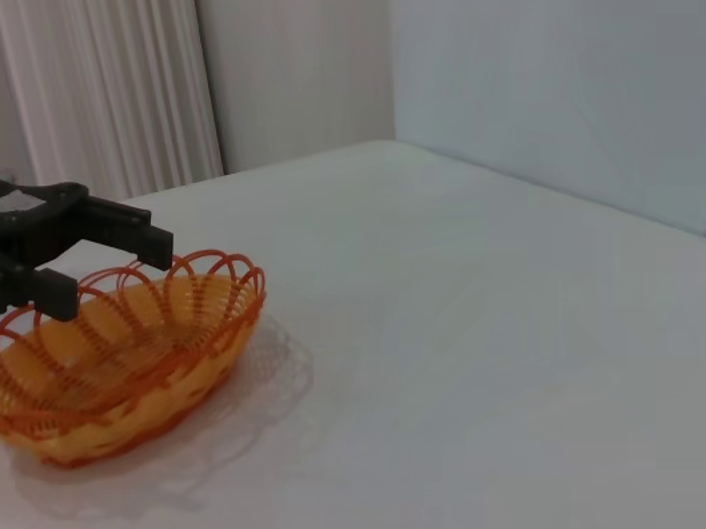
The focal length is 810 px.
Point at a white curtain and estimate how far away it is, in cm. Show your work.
Position in the image: (100, 50)
Edge pixels: (10, 71), (200, 39)
Size in the image = √((200 − 10)² + (71 − 39)²) = 193 px
Physical size ≈ 46.5 cm
Depth = focal length × physical size ÷ size in the image = 810 × 46.5 ÷ 193 = 195.2 cm
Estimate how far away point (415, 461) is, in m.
0.371
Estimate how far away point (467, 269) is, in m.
0.551
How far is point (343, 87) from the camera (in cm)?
141.0
